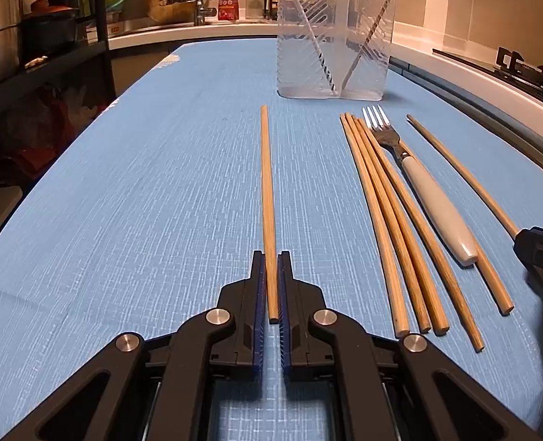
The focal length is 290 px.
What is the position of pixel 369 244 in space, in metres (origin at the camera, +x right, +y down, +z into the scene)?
(0.051, 0.013, 0.145)

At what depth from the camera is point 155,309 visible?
113 mm

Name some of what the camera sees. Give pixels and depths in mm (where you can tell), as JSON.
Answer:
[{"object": "lone chopstick", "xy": [268, 187], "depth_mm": 181}, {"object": "blue tabletop", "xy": [131, 211], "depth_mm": 160}, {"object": "thin wooden stick", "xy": [388, 0], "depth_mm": 249}, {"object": "clear plastic utensil holder", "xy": [334, 36]}, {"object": "white handle", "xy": [438, 206], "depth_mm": 155}]

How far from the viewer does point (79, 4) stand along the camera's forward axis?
0.623m

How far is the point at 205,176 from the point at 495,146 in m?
0.313

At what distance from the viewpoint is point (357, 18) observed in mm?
267

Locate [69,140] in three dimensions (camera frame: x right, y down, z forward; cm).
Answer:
(-56.0, -20.3, 63.9)

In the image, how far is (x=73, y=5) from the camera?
602mm

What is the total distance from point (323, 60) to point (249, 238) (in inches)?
10.24

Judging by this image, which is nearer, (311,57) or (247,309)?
(247,309)

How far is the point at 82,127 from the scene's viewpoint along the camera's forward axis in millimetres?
782

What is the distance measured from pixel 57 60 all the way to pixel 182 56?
1.025ft

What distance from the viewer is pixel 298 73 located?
310 mm

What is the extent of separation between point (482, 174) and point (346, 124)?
0.137 meters

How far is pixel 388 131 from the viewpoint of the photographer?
9.47 inches

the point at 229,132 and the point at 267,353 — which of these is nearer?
the point at 267,353

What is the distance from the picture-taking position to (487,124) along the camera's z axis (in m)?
0.362

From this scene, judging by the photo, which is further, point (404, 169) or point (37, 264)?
point (404, 169)
